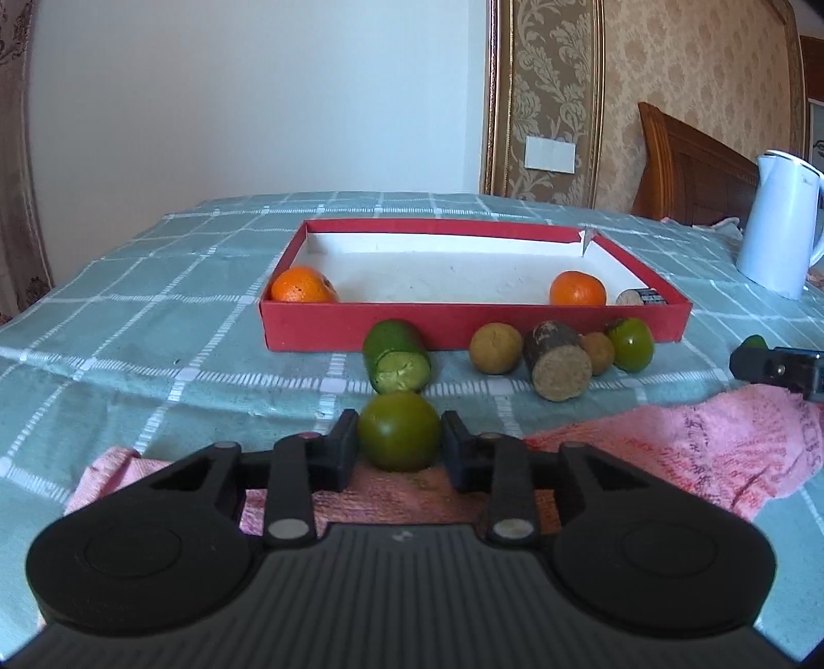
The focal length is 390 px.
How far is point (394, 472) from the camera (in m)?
0.13
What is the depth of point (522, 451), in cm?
9.3
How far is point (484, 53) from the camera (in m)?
0.75
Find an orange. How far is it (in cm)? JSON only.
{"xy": [579, 288], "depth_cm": 25.6}
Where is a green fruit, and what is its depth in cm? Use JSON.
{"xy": [399, 426], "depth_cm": 13.3}
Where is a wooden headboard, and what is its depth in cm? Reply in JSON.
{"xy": [696, 182], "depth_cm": 104.5}
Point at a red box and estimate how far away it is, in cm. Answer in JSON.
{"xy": [339, 326], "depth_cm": 21.4}
